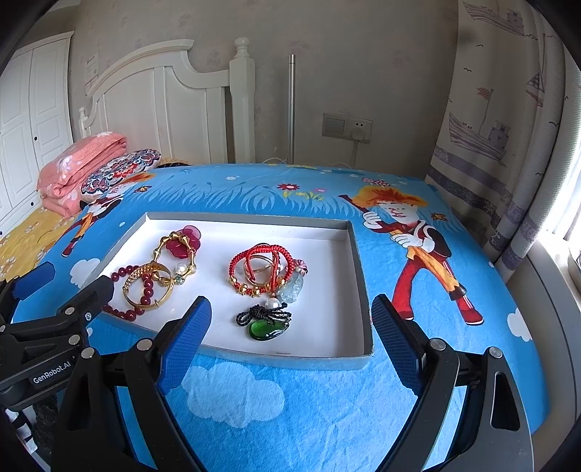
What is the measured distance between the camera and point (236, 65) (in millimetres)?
593

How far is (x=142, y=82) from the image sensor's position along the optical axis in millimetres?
705

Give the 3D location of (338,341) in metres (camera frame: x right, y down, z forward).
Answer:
(0.040, 0.086, 0.175)

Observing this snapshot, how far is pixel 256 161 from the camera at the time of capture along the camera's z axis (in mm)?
871

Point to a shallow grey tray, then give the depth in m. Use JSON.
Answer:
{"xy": [358, 255], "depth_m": 0.218}

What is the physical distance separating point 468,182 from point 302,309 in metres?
0.482

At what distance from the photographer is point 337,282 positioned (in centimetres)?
22.7

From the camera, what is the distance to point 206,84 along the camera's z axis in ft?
2.218

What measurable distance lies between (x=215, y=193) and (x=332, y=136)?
533 millimetres

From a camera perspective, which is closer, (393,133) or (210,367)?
(210,367)

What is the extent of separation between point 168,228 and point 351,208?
0.285 meters

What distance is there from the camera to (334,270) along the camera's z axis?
240 millimetres

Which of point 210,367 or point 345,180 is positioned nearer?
point 210,367

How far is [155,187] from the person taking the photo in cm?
41.7

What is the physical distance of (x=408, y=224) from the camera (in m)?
0.325

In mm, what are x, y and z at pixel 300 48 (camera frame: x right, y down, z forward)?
(27, -665, 564)

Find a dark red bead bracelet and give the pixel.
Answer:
[125, 315]

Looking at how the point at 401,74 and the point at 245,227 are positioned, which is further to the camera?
the point at 401,74

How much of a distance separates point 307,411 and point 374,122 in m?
0.802
